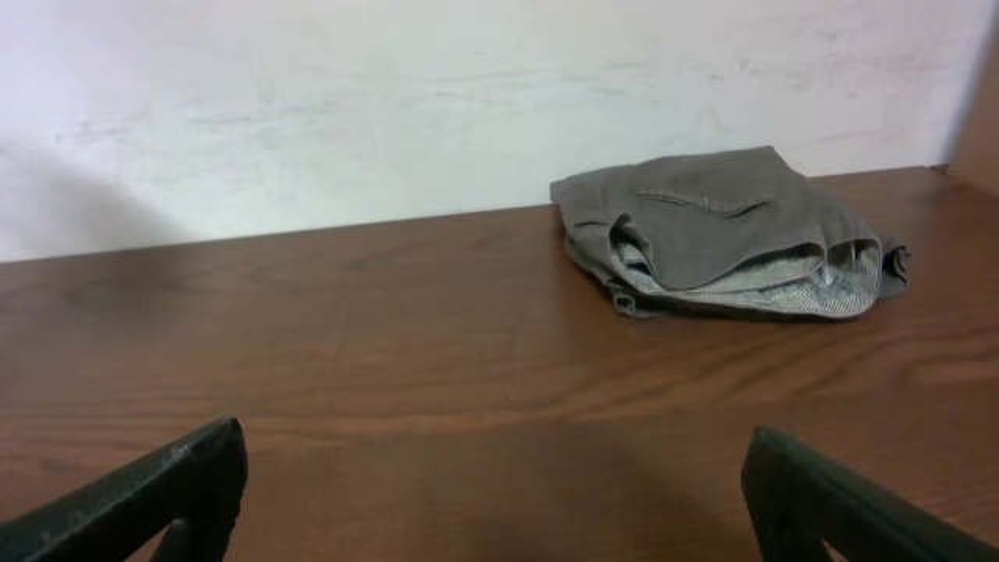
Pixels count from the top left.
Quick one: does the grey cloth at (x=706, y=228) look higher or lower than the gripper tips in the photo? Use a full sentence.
In the photo, the grey cloth at (x=706, y=228) appears higher than the gripper tips.
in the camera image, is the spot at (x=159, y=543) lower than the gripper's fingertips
Yes.
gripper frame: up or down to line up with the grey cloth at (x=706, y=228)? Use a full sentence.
To aim directly at the grey cloth at (x=706, y=228), the end effector must shift, in its own frame, down.
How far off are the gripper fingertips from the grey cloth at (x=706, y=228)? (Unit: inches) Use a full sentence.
The distance separating the grey cloth at (x=706, y=228) from the fingertips is 15.7 in.
